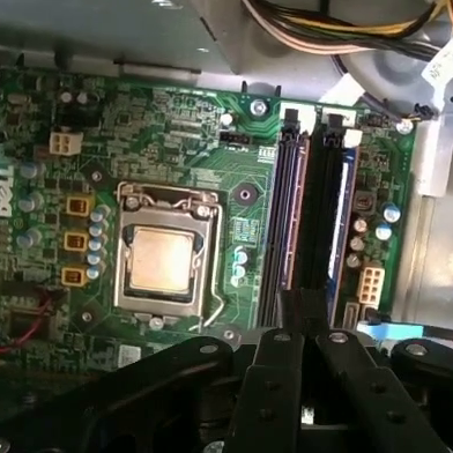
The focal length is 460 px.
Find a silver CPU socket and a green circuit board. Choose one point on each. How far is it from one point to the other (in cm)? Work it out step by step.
Silver CPU socket: at (168, 224), depth: about 22.7 cm
Green circuit board: at (155, 134), depth: about 22.6 cm
Gap across the image: about 4.5 cm
Depth gap = 22.7 - 22.6 = 0.1 cm
Straight-line distance = sqrt(gap across the image^2 + depth gap^2) = sqrt(4.5^2 + 0.1^2) = 4.5 cm
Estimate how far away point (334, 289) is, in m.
0.219
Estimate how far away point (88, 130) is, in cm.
22.6
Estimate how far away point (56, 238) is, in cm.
23.3
